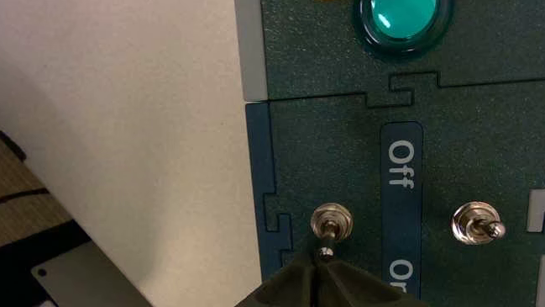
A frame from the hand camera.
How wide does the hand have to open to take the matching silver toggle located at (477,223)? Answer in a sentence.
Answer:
The span of the matching silver toggle located at (477,223) from edge to edge is 18 millimetres.
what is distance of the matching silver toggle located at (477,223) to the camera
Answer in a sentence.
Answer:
In camera coordinates, the matching silver toggle located at (477,223) has a depth of 135 millimetres.
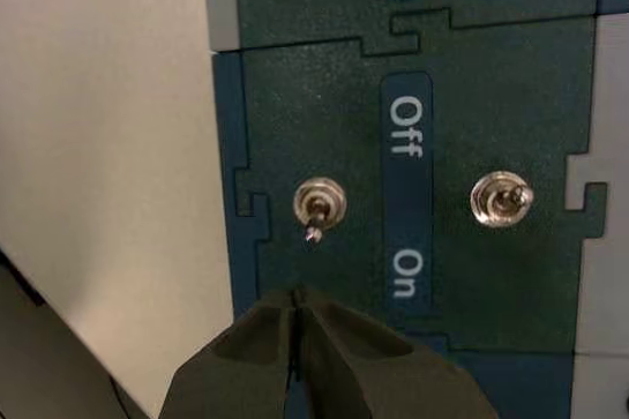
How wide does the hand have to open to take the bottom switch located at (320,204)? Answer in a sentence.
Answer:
The span of the bottom switch located at (320,204) from edge to edge is 18 millimetres.
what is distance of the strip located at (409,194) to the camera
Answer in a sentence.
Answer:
In camera coordinates, the strip located at (409,194) has a depth of 158 millimetres.
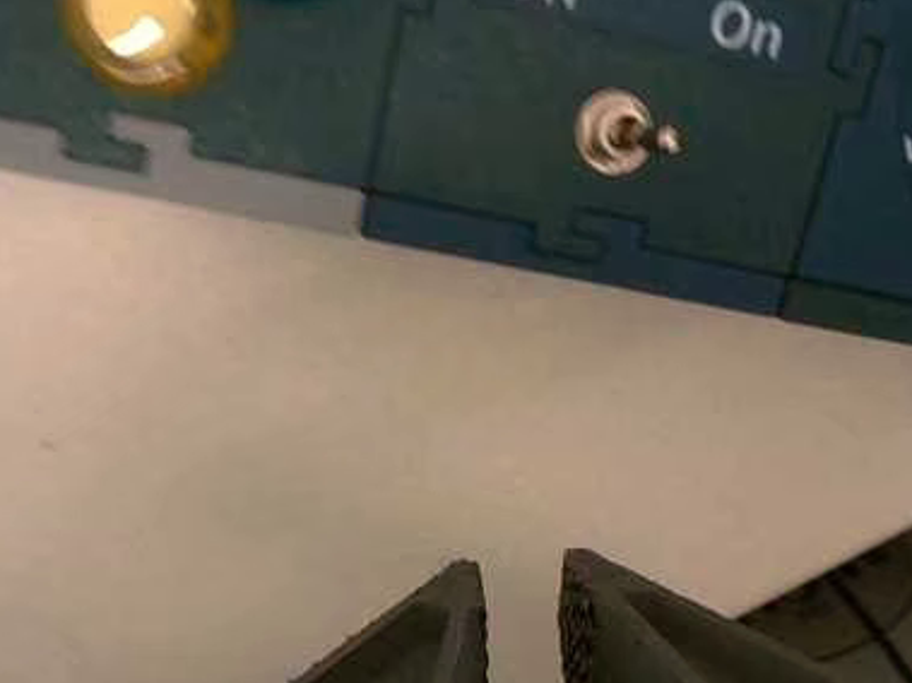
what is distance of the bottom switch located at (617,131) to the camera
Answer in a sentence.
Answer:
In camera coordinates, the bottom switch located at (617,131) has a depth of 236 millimetres.
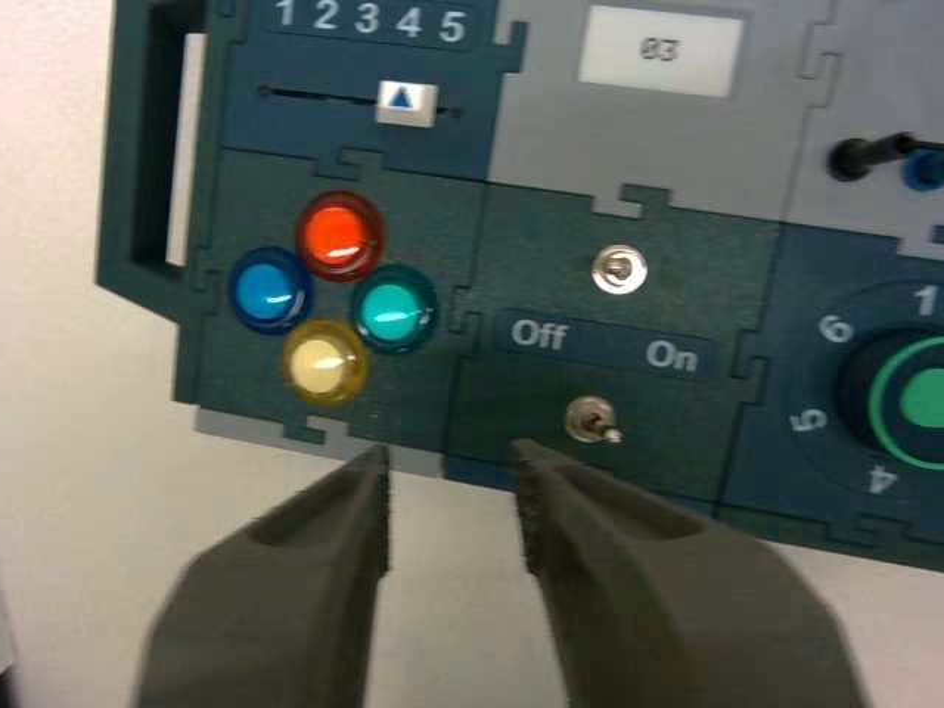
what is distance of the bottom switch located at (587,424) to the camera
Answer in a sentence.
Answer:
In camera coordinates, the bottom switch located at (587,424) has a depth of 234 millimetres.
